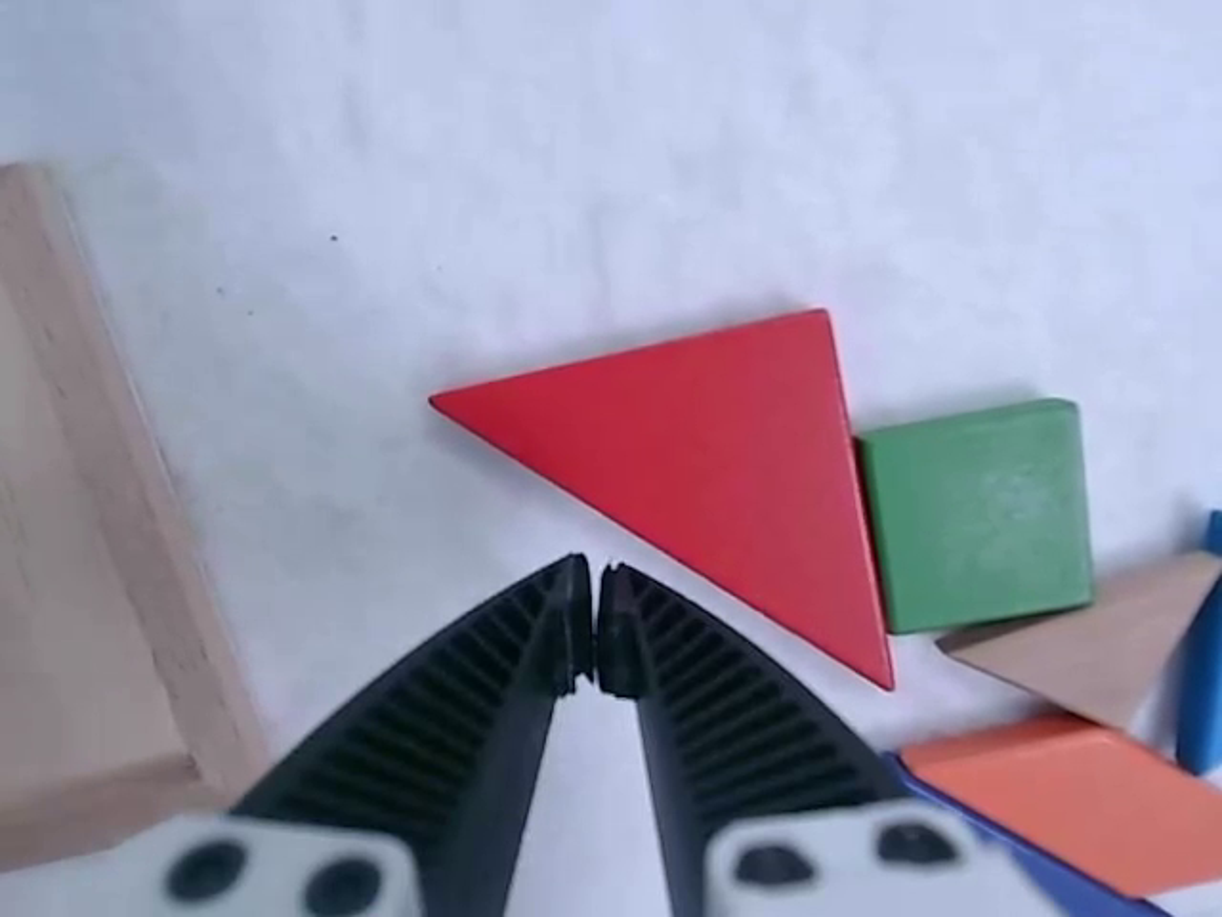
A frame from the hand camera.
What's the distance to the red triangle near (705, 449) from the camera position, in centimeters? 15.5 cm
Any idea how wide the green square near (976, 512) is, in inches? 1.5 in
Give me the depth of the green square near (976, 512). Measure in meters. 0.154 m
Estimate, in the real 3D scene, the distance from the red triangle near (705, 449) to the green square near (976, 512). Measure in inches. 1.9 in
